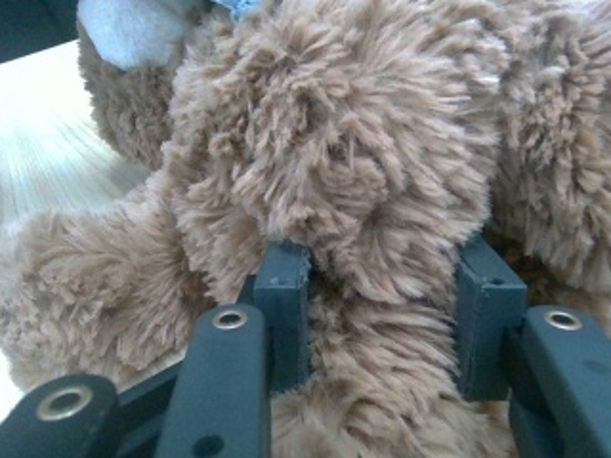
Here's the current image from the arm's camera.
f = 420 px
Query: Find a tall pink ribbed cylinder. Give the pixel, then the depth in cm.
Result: This image doesn't seem to have a tall pink ribbed cylinder in it.
Query: Give the pixel coordinates of a brown teddy bear.
Result: x=361, y=172
Query: If I'm looking through this camera, how far away is the surface at x=104, y=325? Round it. Use a full sentence.
Result: The depth of the surface at x=104, y=325 is 11 centimetres.
